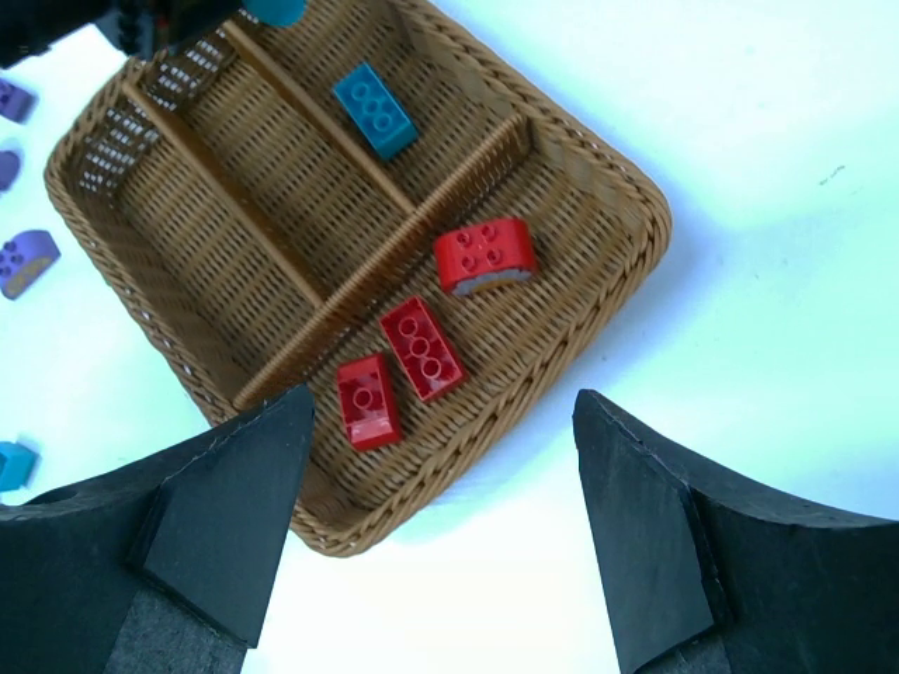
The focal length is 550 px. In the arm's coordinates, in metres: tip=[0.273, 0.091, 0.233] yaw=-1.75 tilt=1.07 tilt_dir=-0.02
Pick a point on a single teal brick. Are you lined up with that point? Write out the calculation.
Single teal brick: at (374, 108)
Going straight down, the gripper lands at: (553, 420)
Error right in the picture ~ -0.116 m
Error up in the picture ~ 0.222 m
Picture right, in the arm's axes = (cos(yaw), sin(yaw)) = (cos(-1.75), sin(-1.75)) = (-0.178, -0.984)
Picture up, in the arm's axes = (-sin(yaw), cos(yaw)) = (0.984, -0.178)
Move = error right * picture right + error up * picture up = -0.116 * (-0.178, -0.984) + 0.222 * (0.984, -0.178) = (0.239, 0.075) m
New position = tip + move = (0.273, 0.091) + (0.239, 0.075) = (0.512, 0.166) m
Length of the move = sqrt(0.239**2 + 0.075**2) = 0.250 m
Lined up (within 0.02 m)? 0.250 >= 0.02, so no
